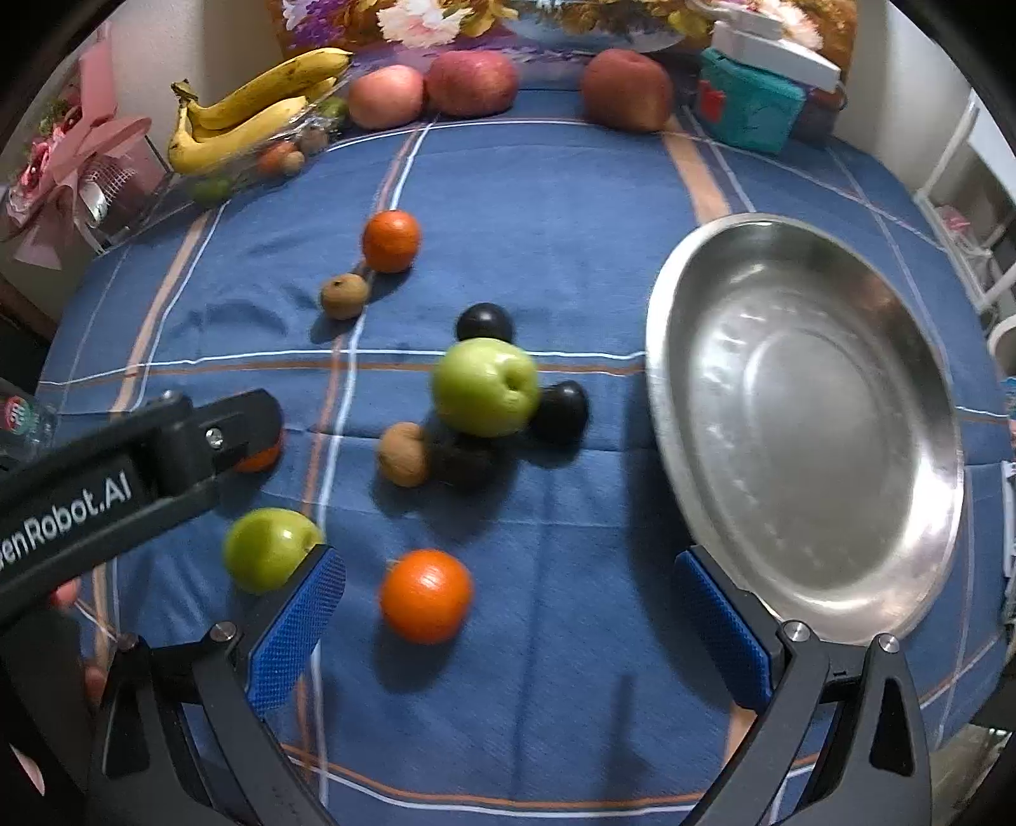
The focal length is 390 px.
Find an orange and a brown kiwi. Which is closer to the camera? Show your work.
Orange: pixel (426, 596), depth: about 12.3 cm
Brown kiwi: pixel (402, 453), depth: about 14.9 cm
Depths: 12.3 < 14.9
Answer: orange
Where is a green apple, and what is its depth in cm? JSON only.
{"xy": [486, 386], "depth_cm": 12.8}
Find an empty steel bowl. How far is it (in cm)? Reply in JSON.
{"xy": [807, 420], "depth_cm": 15.8}
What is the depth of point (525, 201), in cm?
20.5
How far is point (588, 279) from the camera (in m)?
0.185
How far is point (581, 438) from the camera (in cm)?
16.2
